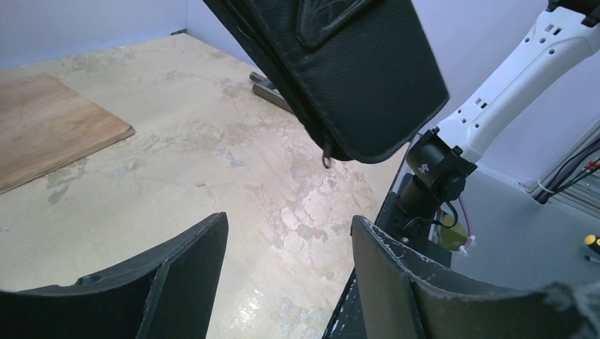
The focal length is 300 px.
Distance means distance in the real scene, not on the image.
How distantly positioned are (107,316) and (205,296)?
0.061 metres

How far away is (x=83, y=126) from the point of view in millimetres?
469

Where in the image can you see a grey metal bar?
(269,91)

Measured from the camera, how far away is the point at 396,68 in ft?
0.609

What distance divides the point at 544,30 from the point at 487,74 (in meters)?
0.284

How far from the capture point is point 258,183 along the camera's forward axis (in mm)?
495

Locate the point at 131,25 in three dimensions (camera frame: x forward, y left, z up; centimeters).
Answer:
(74.8, 43.0, 36.6)

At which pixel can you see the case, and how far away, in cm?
(354, 70), 17.5 cm

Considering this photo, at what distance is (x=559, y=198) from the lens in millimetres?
696

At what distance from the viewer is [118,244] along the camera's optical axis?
1.176ft

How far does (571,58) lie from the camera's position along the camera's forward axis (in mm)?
341

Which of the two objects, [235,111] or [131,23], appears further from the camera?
[131,23]

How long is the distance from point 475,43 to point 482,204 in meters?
0.322

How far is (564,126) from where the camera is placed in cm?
61.2

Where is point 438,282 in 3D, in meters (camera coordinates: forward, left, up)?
(0.072, -0.032, -0.026)

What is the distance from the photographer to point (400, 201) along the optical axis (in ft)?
1.690

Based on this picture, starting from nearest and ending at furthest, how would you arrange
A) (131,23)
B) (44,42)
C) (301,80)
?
(301,80) < (44,42) < (131,23)

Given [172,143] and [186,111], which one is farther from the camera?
[186,111]

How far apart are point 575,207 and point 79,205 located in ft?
3.143
